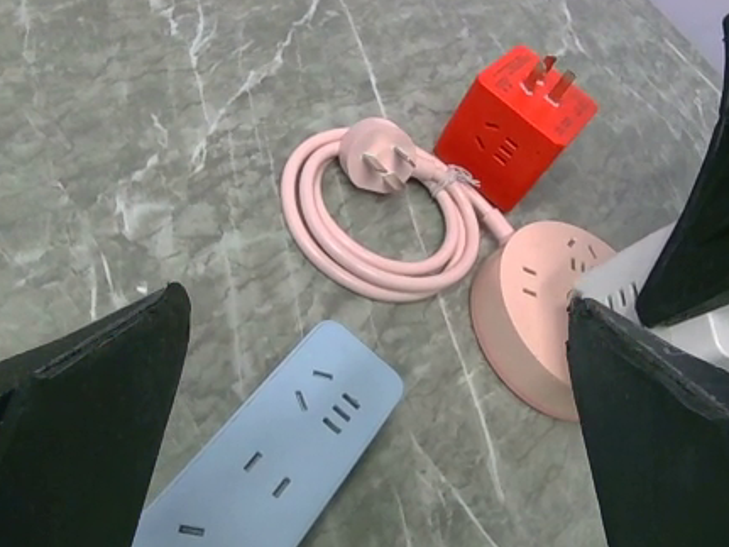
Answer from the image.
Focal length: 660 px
For someone facing the camera, would it be right to tell them the blue power strip at (261, 497) is on their right compared to the plug at (515, 129)?
Yes.
Suppose a robot must pull the plug at (515, 129), not push it, so it ends up further off-centre in the image. Which side of the plug at (515, 129) should the gripper hold, right or left?
Right.
If a lamp at the camera lit two equally pale objects, which would get less light, the blue power strip at (261, 497) or the plug at (515, 129)?
The plug.
A helper must lay a rope straight from the camera to one object. Which requires the shortest rope, the plug at (515, 129) or the blue power strip at (261, 497)?
The blue power strip.
